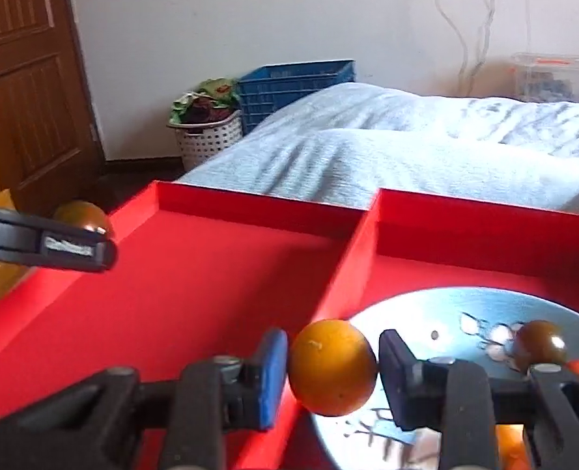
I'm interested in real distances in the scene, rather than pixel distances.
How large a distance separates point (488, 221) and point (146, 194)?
0.341 meters

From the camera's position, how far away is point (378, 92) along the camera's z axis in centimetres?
113.3

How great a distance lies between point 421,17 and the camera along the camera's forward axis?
184.3 cm

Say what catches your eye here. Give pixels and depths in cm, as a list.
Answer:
- patterned plate [446,316]: 31.7 cm
- dark tomato [540,342]: 26.3 cm

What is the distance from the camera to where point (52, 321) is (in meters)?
0.358

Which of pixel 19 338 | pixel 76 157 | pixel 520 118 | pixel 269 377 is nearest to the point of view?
pixel 269 377

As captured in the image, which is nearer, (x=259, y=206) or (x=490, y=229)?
(x=490, y=229)

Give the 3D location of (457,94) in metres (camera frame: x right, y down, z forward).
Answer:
(0.720, -0.612, 1.942)

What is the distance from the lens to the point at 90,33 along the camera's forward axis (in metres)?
2.400

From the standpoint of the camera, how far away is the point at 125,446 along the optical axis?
0.249 ft

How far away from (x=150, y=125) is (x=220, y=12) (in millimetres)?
760

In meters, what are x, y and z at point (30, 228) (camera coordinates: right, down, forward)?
(-0.100, -0.002, 0.168)

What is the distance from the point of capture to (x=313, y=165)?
0.524m

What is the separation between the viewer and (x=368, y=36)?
195.8cm

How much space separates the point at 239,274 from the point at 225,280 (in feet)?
0.047

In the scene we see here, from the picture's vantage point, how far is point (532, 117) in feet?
3.188

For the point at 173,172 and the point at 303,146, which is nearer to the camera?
the point at 303,146

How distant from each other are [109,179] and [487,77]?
207.4cm
